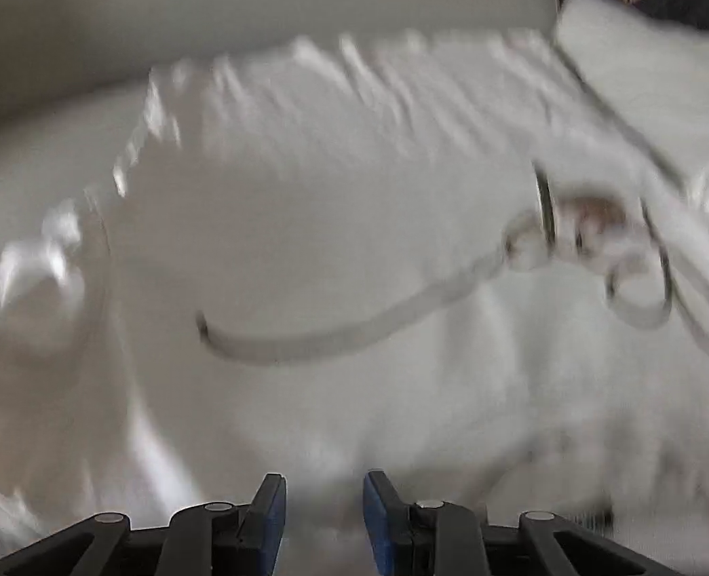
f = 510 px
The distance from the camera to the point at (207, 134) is 15.0 inches.
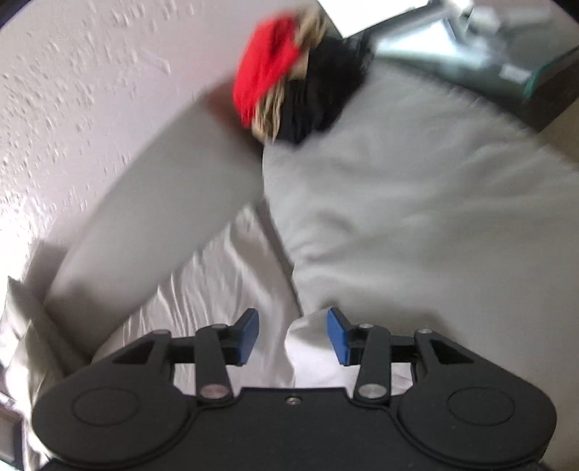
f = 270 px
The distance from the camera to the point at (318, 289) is 10.6 inches.
